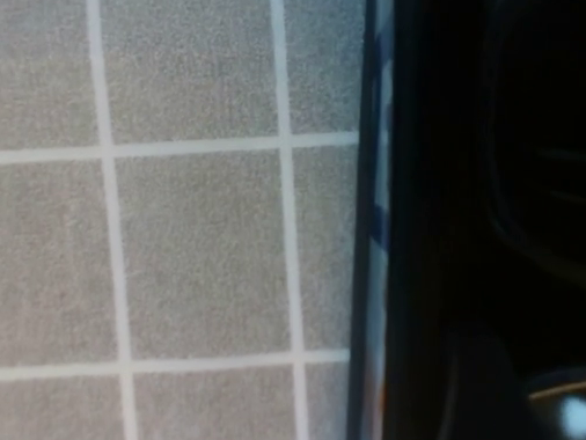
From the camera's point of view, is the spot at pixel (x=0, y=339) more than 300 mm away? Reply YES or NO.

NO

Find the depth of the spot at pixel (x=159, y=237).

About 153 mm.

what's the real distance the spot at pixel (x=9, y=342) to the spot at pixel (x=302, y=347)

Roughly 65 mm in a straight line.

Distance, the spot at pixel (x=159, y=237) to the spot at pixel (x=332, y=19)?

The distance is about 60 mm.

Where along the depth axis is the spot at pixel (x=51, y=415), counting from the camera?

Estimated at 157 mm.

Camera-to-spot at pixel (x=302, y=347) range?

Its depth is about 154 mm.

